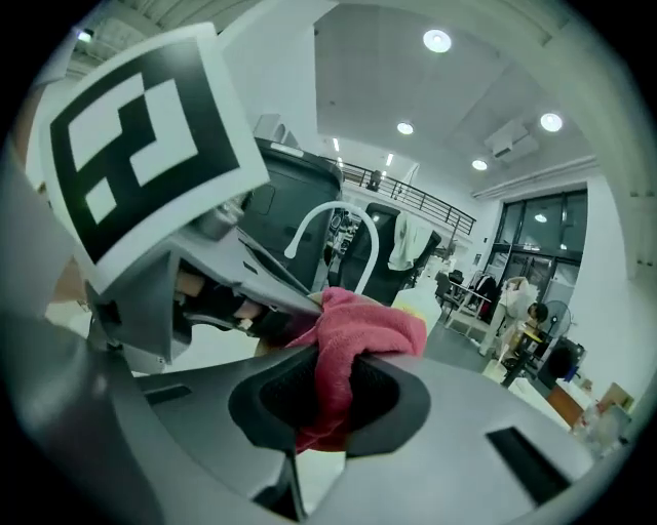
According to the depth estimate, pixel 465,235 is 475 cm from the camera.
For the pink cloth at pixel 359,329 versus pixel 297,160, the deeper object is pixel 297,160.
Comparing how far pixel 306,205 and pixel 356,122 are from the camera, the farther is pixel 356,122.
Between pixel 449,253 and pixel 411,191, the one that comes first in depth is pixel 449,253.
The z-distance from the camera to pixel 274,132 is 145 cm.
